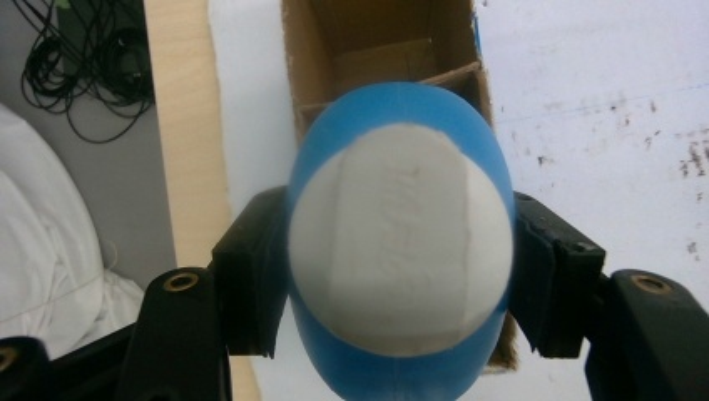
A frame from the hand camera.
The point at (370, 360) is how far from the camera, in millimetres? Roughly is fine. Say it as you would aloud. seventy-four millimetres
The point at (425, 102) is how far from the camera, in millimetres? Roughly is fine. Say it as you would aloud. eighty-three millimetres
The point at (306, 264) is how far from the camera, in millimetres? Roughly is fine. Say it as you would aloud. seventy-three millimetres
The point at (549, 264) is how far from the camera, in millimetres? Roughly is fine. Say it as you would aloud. seventy-six millimetres
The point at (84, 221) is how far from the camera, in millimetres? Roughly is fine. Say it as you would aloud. one thousand one hundred sixty millimetres
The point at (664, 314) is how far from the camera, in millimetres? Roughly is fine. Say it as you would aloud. sixty-two millimetres
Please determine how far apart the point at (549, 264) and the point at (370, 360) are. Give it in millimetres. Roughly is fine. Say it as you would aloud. forty-two millimetres
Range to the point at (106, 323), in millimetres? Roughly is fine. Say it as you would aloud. one thousand one hundred two millimetres
